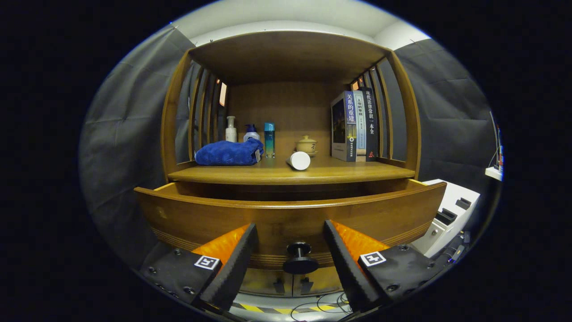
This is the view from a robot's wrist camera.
Q1. How long would a straight line from the spot at (313, 267) to the countertop at (357, 172) be? Roughly is fine.
A1. 226 millimetres.

Q2. What distance is the countertop at (357, 172) from the camera at? Roughly is fine.
A2. 274 millimetres.

Q3. How far is the blue towel at (229, 153) from me, looking through this camera? Roughly is fine.
A3. 360 millimetres.

Q4. Estimate the true distance between the blue towel at (229, 153) and the wooden drawer at (286, 214). Roughly is fine.
A4. 281 millimetres.

Q5. I'd like the distance from the camera to the wooden drawer at (286, 214). Roughly is fine.
A5. 147 millimetres.

Q6. What's the distance from my viewpoint to the small lidded ceramic cup at (306, 145)? Roughly is fine.
A6. 500 millimetres.

